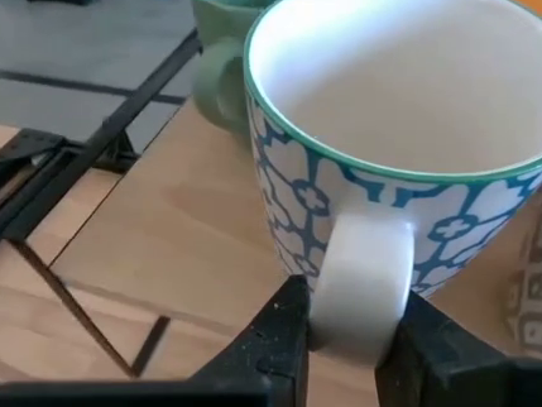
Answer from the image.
Adding atmospheric haze in post, where far objects fade toward gray, which of the white handle or the blue-patterned mug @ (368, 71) would keep more of its original color? the white handle
Which wording, farther from or closer to, turns 'the white handle is ___ the lens than the blue-patterned mug' into an incorrect statement? farther from
Would lifting the blue-patterned mug straight up in the picture leave it on the right side of the image? yes
